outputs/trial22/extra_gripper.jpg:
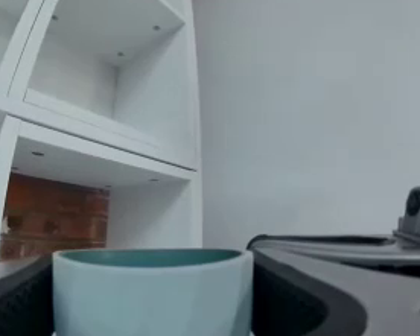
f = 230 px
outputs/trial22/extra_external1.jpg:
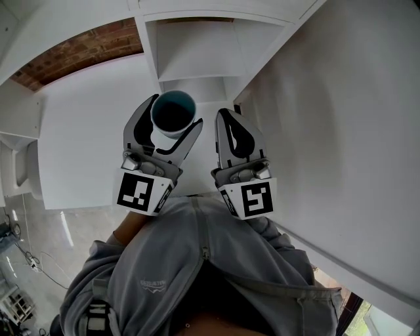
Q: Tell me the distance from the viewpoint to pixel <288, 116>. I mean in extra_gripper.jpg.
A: 25.3in
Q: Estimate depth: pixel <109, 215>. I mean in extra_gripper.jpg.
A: 18.2in
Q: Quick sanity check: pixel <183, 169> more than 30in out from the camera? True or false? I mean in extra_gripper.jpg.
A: false
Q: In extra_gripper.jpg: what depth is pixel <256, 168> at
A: 26.3in
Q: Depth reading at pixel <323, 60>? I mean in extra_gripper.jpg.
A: 23.9in
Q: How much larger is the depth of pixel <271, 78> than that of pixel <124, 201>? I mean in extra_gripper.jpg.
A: 9.7in
